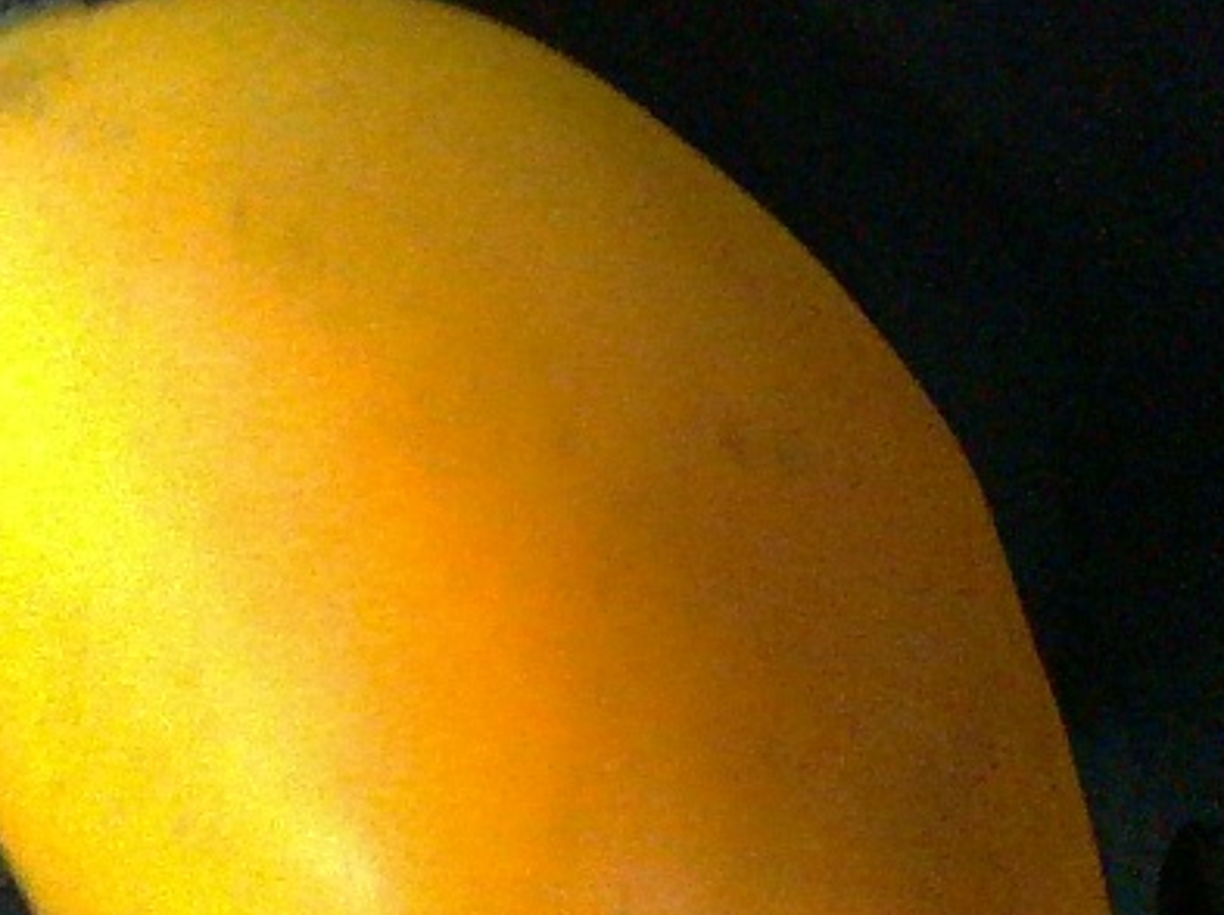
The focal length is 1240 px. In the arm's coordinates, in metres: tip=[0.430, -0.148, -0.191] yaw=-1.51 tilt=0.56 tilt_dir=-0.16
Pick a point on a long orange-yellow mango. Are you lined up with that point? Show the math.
Long orange-yellow mango: at (490, 686)
Where the gripper would land: (646, 856)
Offset right in the image ≈ -0.016 m
Offset up in the image ≈ 0.017 m
Image right, in the arm's axes = (cos(yaw), sin(yaw)) = (cos(-1.51), sin(-1.51)) = (0.061, -0.998)
Image up, in the arm's axes = (-sin(yaw), cos(yaw)) = (0.998, 0.061)
Move = offset right × image right + offset up × image up = -0.016 × (0.061, -0.998) + 0.017 × (0.998, 0.061) = (0.016, 0.017) m
Goal = tip + move = (0.430, -0.148) + (0.016, 0.017) = (0.446, -0.131) m
Distance to move = √(0.016² + 0.017²) = 0.023 m
Lined up (within 0.02 m)? 0.023 ≥ 0.02, so no
